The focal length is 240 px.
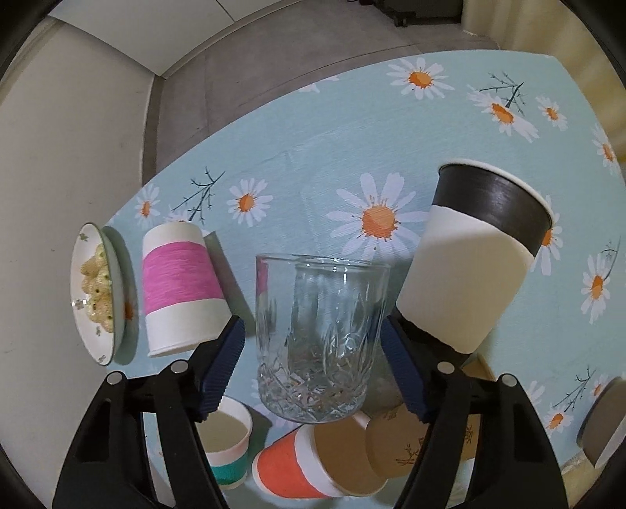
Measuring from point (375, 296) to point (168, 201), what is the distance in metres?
0.23

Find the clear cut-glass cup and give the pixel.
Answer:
(319,341)

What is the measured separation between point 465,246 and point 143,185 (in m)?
1.03

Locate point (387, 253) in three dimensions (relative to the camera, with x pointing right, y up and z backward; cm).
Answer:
(5.2, 0.5, -15.5)

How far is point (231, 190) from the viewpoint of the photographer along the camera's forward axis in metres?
0.19

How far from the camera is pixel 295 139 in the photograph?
0.18 m

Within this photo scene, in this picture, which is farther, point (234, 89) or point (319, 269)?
point (234, 89)

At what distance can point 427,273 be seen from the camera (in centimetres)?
10.2

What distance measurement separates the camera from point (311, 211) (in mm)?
171

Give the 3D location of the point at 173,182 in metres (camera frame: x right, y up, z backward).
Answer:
(-0.144, 0.083, -0.216)

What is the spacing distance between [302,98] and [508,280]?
7.92 inches

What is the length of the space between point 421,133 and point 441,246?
0.10m

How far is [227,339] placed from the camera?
9.6 cm

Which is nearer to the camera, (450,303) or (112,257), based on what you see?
(450,303)

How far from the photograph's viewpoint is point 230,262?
192 millimetres

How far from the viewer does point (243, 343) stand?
111mm

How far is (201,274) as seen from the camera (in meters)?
0.16

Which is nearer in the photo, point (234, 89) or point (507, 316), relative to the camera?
point (507, 316)
